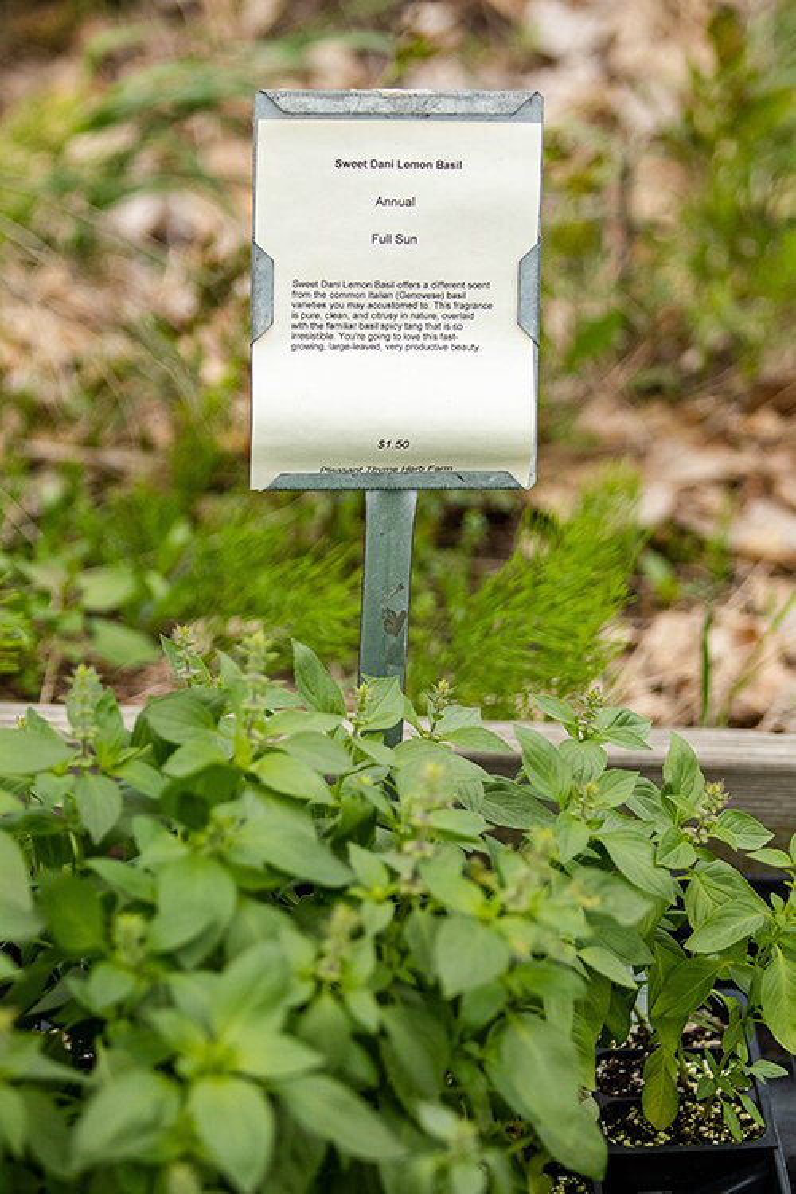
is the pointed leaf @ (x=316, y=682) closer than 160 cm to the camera Yes
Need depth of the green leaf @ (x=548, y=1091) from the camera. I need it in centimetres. Roughly 59.3 cm
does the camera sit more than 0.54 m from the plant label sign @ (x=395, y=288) Yes
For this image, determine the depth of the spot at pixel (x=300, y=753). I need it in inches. Roughly 25.0 in
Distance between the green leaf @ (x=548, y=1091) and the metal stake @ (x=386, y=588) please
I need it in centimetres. Roughly 26.0 cm
